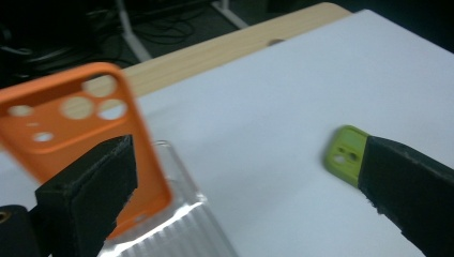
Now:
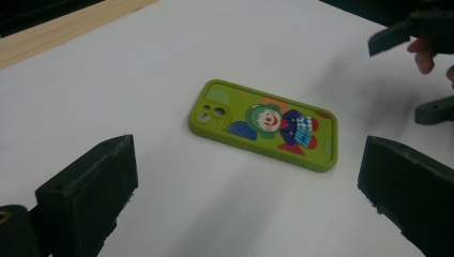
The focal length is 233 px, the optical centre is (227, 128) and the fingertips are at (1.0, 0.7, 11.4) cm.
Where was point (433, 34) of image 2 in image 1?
out of view
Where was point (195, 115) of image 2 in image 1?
[331, 155]
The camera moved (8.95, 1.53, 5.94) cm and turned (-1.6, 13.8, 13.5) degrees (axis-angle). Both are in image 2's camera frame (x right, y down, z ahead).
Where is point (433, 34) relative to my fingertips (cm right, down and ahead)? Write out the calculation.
Same point in image 1: out of view, so can't triangulate
Depth ≈ 22.8 cm
Right of the camera ≈ 20.3 cm
Down from the camera ≈ -9.3 cm
From the fingertips = (right, down, depth) - fingertips = (20.3, -9.3, 22.8) - (1.0, 0.7, 11.4) = (19.3, -10.0, 11.4) cm
Would the fingertips close on that exact spot? no
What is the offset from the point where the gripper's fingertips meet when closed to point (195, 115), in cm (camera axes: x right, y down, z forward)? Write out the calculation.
Same point in image 1: (331, 155)
Lens distortion: small
Corrected for the turn = (331, 155) rotated by (1.6, -13.8, -13.5) degrees = (272, 130)
Disparity in x = 272 - 195 = 77 px
Pixels from centre = 272 - 227 = 45 px
Depth = (focal length * move right - pixels from centre * move ahead) / disparity = (233 * 8.95 - 45 * 5.94) / 77 = (2085.35 - 267.3) / 77 = 1818.05 / 77 = 23.6 cm
Right of the camera = (x - centre x) * depth / focal length = (195 - 227) * 23.6 / 233 = -3.2 cm
Down from the camera = (y - centre y) * depth / focal length = (115 - 128) * 23.6 / 233 = -1.3 cm
From the fingertips = (right, down, depth) - fingertips = (-3.2, -1.3, 23.6) - (1.0, 0.7, 11.4) = (-4.2, -2.0, 12.2) cm
Would the fingertips close on that exact spot? no
